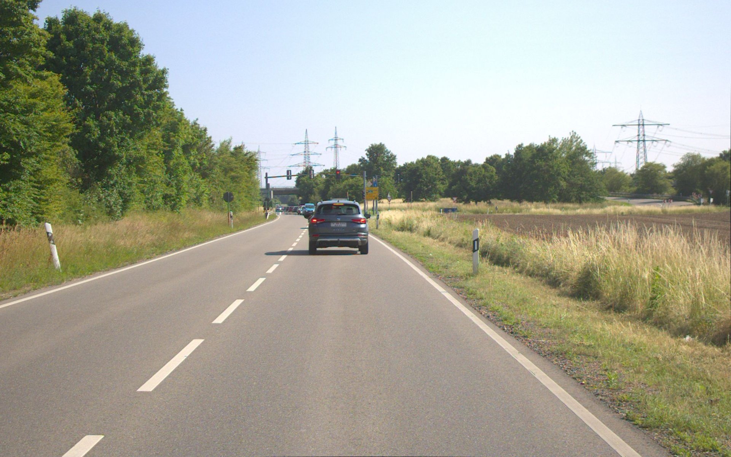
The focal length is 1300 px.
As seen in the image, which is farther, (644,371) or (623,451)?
(644,371)

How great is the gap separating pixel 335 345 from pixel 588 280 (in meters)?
10.3

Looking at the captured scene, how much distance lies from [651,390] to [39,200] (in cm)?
2713

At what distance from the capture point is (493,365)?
40.6 ft

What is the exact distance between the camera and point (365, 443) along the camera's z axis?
8.26 m

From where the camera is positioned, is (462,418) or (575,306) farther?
(575,306)

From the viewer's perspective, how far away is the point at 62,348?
43.9ft

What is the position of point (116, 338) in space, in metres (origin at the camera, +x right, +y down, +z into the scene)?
(-2.71, 1.25, 14.37)

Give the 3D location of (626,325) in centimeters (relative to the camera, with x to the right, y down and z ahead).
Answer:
(348, 133, 1726)

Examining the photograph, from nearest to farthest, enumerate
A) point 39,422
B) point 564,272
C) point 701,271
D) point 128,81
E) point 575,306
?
point 39,422 < point 701,271 < point 575,306 < point 564,272 < point 128,81

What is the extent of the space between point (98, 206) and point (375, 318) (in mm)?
31092

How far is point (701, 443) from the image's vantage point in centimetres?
828

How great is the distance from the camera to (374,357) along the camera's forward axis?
12.7 meters

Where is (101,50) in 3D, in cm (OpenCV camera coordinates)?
(-1042, -687, 5205)

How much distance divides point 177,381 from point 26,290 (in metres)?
12.8

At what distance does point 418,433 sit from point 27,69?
86.9ft

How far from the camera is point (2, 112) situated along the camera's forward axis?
111 feet

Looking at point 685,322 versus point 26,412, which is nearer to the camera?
point 26,412

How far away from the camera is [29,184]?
34.3 metres

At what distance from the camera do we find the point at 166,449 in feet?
26.2

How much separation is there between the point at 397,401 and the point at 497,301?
974 centimetres

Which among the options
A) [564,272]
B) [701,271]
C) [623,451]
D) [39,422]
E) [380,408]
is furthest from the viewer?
[564,272]

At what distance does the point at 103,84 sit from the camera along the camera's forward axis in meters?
51.5
